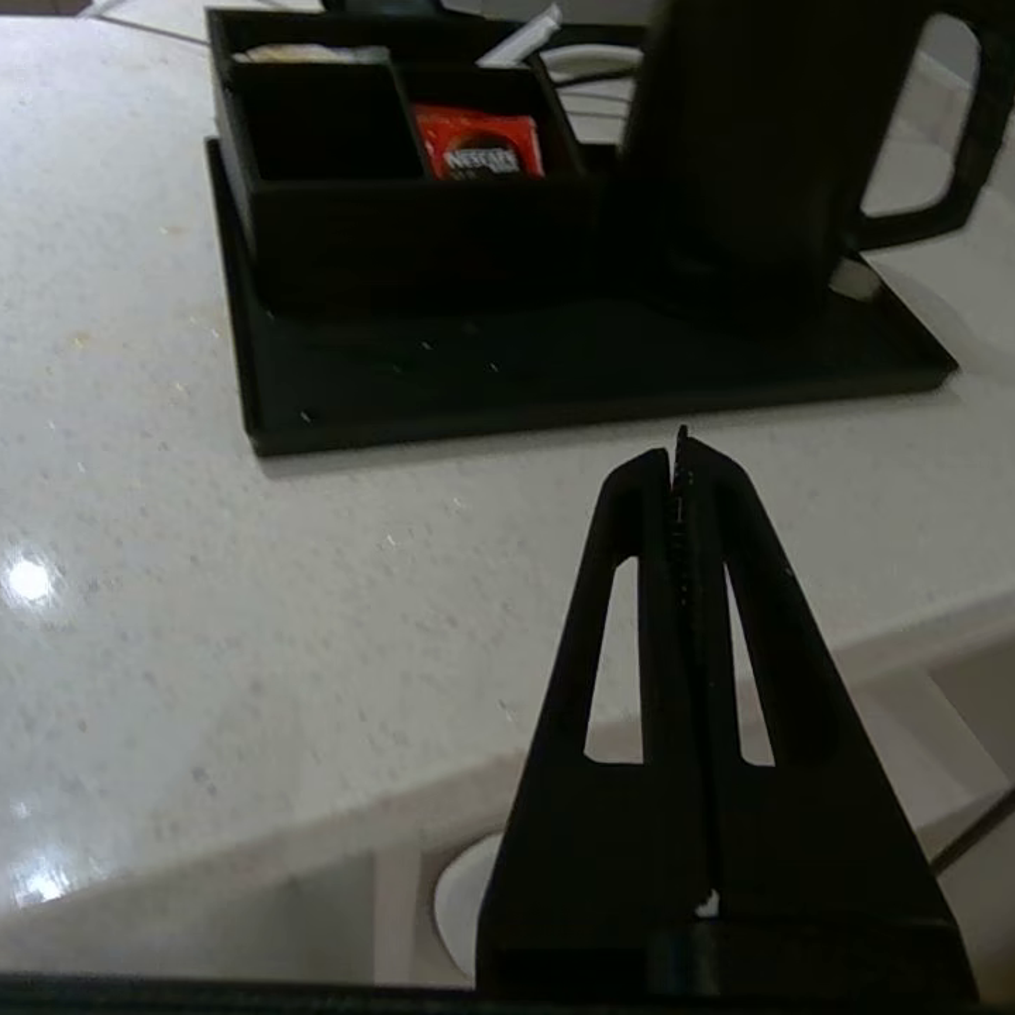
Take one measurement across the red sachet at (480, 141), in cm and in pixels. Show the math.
True size: about 6.2 cm
Opposite edges: (420, 141), (539, 141)
Size in the image = 539 - 420 = 119 px
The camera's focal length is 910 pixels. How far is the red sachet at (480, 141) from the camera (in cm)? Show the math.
Depth = focal length * true size / size in the image = 910 * 6.2 / 119 = 47.4 cm
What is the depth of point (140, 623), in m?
0.305
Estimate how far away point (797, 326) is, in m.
0.477
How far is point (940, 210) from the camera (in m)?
0.444
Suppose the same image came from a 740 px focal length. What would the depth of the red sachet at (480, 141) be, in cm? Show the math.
Depth = focal length * true size / size in the image = 740 * 6.2 / 119 = 38.6 cm
